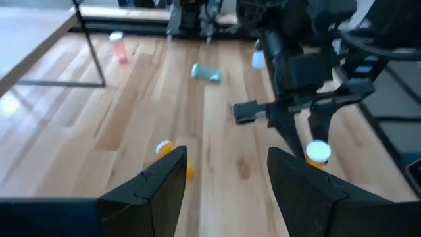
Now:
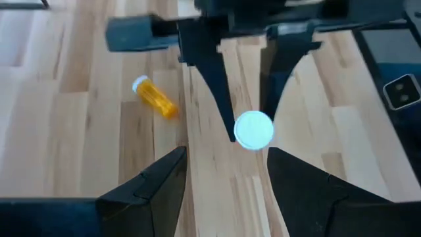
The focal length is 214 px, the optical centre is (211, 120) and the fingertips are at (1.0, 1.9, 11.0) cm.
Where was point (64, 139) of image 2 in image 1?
[87, 187]
